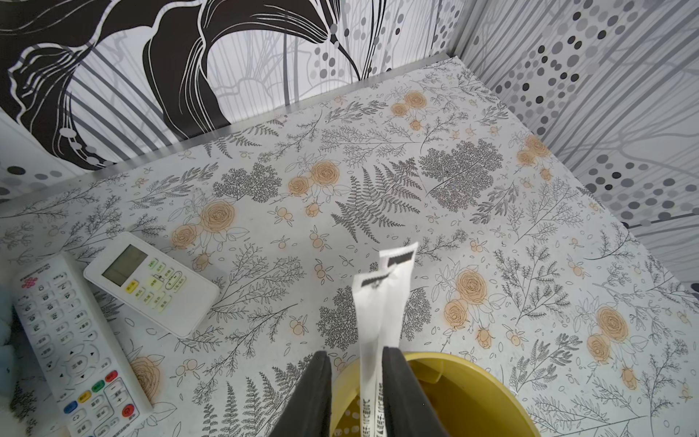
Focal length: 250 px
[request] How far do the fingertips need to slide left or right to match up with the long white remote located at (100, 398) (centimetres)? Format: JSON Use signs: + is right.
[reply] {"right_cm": -21.7}
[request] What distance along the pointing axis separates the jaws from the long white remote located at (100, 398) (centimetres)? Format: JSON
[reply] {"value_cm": 6.1}
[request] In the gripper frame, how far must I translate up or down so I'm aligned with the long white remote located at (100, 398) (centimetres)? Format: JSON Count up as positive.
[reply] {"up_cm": -13.4}
